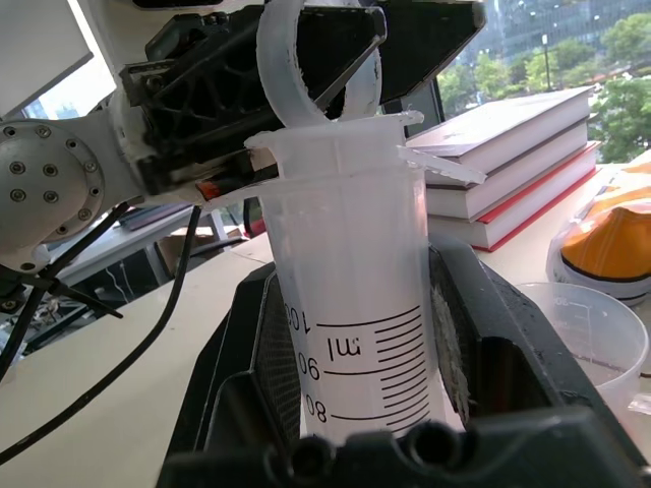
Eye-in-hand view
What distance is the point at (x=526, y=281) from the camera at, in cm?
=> Estimated at 37.5 cm.
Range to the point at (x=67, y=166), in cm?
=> 17.2 cm or so.
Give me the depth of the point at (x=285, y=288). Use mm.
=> Close to 86 mm.
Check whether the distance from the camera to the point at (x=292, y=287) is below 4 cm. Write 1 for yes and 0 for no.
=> 0
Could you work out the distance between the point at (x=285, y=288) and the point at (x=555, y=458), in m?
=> About 0.054 m, straight-line.
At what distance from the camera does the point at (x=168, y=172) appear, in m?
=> Its depth is about 0.104 m.
